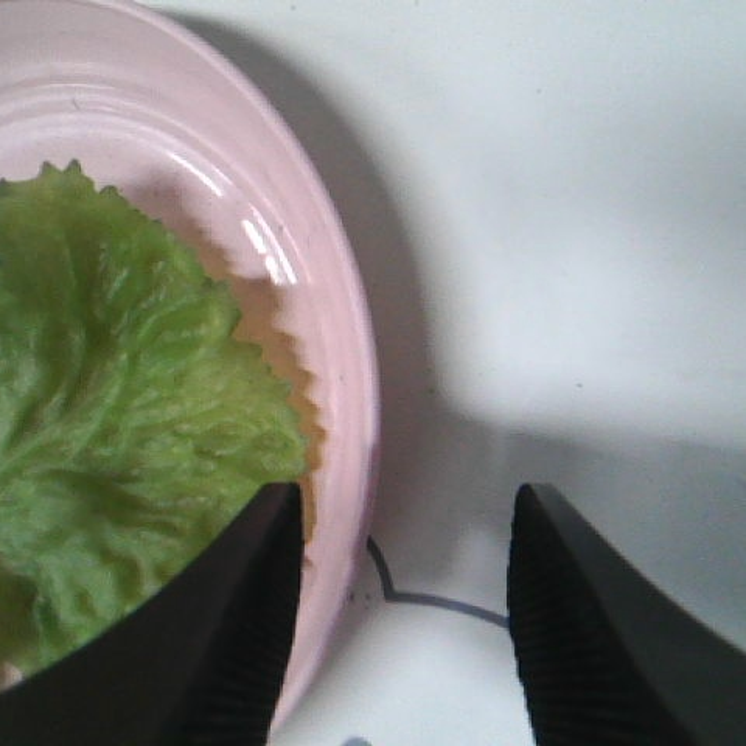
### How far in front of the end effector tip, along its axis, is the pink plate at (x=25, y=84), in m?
0.122 metres

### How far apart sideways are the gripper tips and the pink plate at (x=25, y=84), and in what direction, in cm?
10.3 centimetres to the left

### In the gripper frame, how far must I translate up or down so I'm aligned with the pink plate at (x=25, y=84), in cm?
6.3 centimetres up

